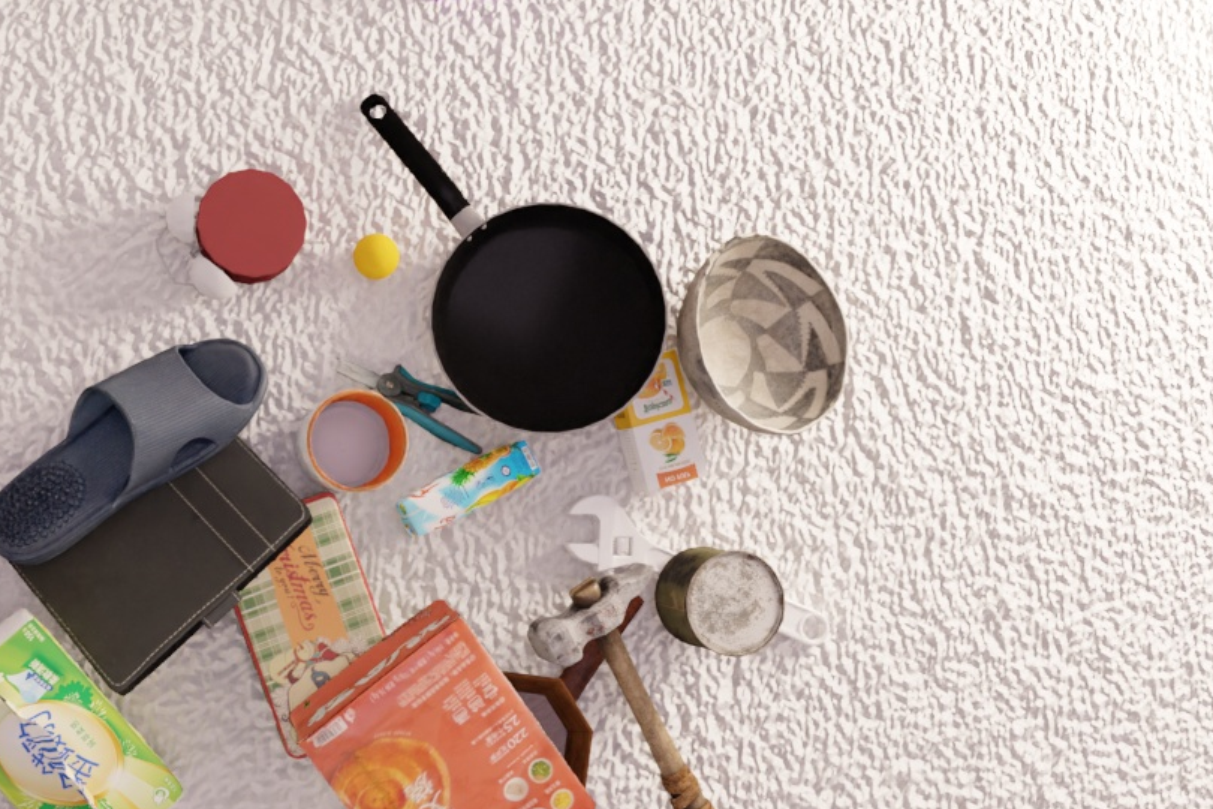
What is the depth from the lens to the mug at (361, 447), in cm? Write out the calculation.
Edges: (301, 440), (407, 440)
True span across the view ≈ 8.9 cm
Apparent span = 407 − 301 = 106 px
Focal length ≈ 1370 px
Depth = focal length × true span ÷ apparent span = 1370 × 8.9 ÷ 106 = 115.0 cm
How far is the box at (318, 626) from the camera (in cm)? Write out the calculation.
Edges: (328, 493), (298, 758)
True span across the view ≈ 22.4 cm
Apparent span = √((328 − 298)² + (758 − 493)²) = 267 px
Depth = focal length × true span ÷ apparent span = 1370 × 22.4 ÷ 267 = 114.9 cm
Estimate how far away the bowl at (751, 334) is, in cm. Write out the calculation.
Edges: (762, 235), (762, 432)
True span across the view ≈ 17.6 cm
Apparent span = 432 − 235 = 197 px
Depth = focal length × true span ÷ apparent span = 1370 × 17.6 ÷ 197 = 122.4 cm
